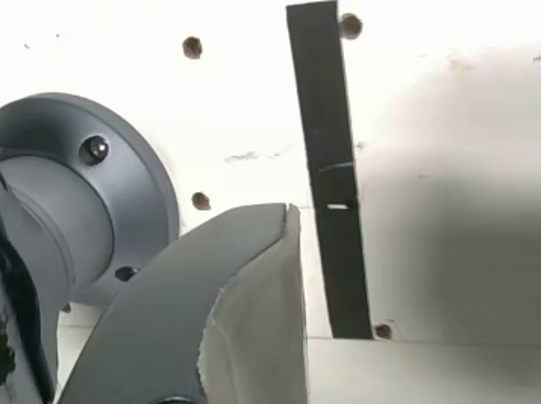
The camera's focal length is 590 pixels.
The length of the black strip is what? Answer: About 149 millimeters.
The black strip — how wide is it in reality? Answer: About 19 millimeters.
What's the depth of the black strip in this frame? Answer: About 248 millimeters.
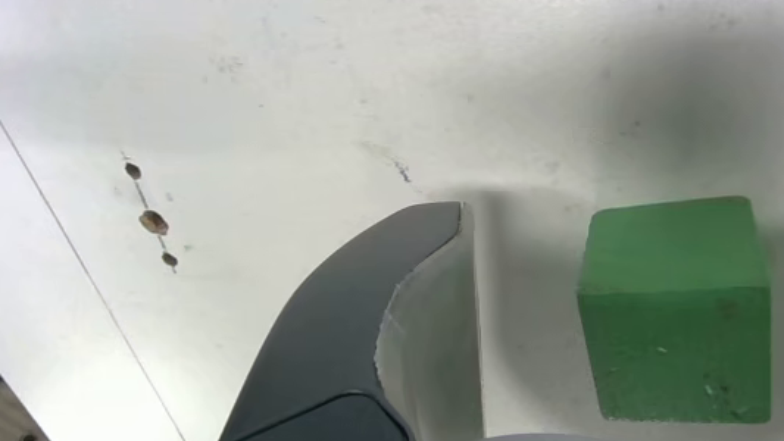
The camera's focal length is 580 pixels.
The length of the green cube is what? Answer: About 55 millimeters.
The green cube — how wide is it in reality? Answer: About 38 millimeters.
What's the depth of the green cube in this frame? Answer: About 120 millimeters.
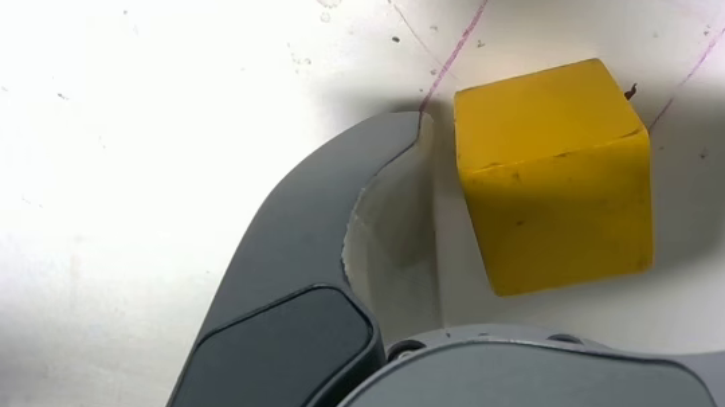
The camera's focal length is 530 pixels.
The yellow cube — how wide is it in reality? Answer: About 40 millimeters.
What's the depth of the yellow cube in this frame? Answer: About 113 millimeters.
